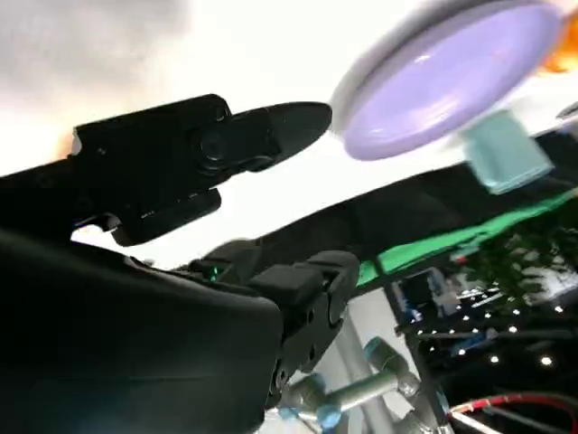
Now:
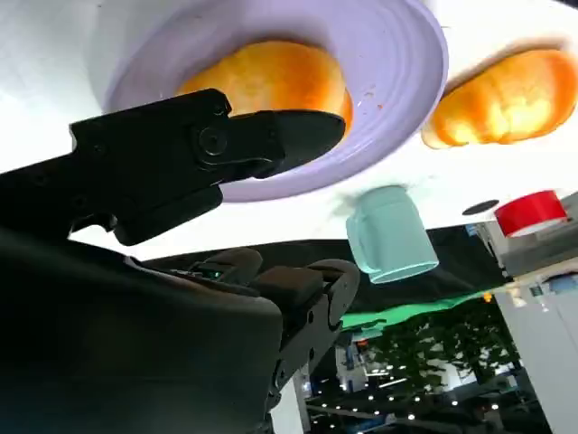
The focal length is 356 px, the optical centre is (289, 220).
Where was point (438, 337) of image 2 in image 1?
[530, 245]
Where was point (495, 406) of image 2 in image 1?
out of view
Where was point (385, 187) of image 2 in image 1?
[491, 114]
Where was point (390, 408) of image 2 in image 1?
[489, 323]
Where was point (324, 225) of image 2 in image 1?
[437, 157]
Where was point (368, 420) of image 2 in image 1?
[468, 339]
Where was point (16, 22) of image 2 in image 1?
[310, 83]
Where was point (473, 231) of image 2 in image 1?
[566, 129]
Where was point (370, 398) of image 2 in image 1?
[466, 318]
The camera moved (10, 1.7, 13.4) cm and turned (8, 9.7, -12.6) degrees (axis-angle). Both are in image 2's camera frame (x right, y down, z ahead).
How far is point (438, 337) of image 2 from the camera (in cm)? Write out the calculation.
Match in image 1: (530, 245)
Lens distortion: small
Without the rotation = (530, 245) rotated by (-8, -9.7, 12.6) degrees = (441, 334)
Shift in x = 441 - 438 = 3 px, too small to triangulate
Estimated depth: about 380.5 cm
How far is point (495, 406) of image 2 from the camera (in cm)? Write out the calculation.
Match in image 1: out of view, so can't triangulate
Estimated depth: about 416.7 cm
